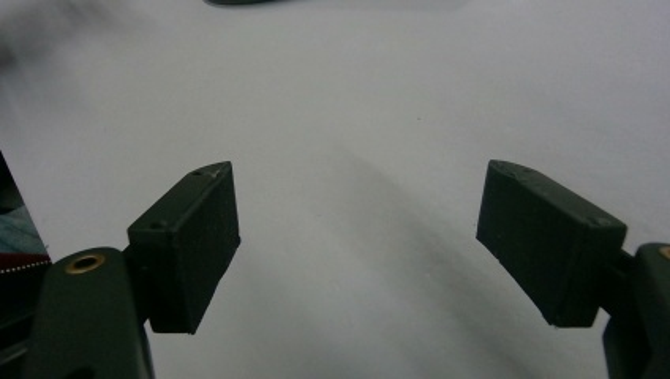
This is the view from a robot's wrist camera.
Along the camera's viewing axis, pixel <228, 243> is 0.094 m out.
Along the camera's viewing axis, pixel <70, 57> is 0.291 m out.
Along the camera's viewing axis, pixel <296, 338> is 0.140 m out.
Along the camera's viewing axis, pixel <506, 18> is 0.180 m out.
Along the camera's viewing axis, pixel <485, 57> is 0.173 m out.
